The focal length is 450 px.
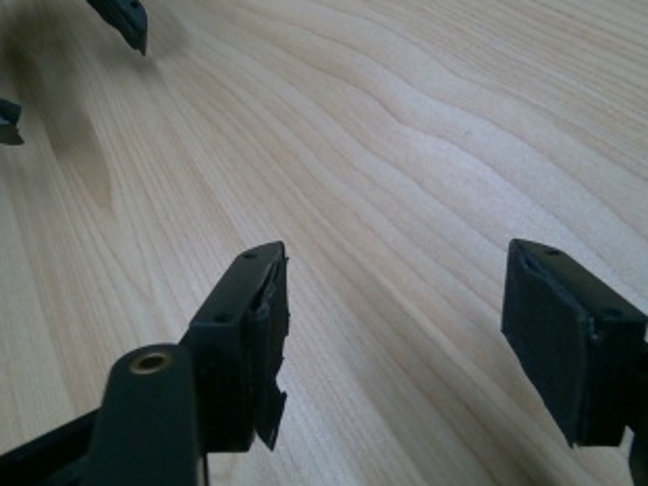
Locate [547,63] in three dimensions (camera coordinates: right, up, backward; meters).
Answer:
(0.078, 0.063, -0.151)

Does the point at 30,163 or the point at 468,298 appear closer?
the point at 468,298

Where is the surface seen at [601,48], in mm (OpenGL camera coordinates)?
(95, 67, -146)

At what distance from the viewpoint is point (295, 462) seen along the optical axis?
120 mm

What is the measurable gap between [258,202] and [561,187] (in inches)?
3.97

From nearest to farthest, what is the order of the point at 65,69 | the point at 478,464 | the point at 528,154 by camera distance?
the point at 478,464
the point at 528,154
the point at 65,69

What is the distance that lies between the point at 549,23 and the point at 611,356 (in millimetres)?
142

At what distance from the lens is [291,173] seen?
16.6 centimetres

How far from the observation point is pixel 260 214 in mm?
162

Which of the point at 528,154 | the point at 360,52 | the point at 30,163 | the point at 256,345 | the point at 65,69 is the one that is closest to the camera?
the point at 256,345

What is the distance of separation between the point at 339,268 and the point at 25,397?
116mm

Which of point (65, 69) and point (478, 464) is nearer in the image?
point (478, 464)

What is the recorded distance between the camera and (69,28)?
26.9 centimetres

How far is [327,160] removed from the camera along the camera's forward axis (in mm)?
163

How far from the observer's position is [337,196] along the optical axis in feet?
0.509

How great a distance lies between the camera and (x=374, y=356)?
4.97 inches

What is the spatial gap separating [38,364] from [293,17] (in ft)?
0.573

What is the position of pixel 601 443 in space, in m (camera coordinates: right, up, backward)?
(0.044, -0.032, -0.068)

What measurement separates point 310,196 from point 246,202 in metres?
0.025

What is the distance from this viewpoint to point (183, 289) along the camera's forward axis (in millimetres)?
158

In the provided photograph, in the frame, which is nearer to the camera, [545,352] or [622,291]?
[545,352]

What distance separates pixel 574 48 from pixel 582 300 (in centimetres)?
12.2

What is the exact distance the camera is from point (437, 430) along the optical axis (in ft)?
0.369
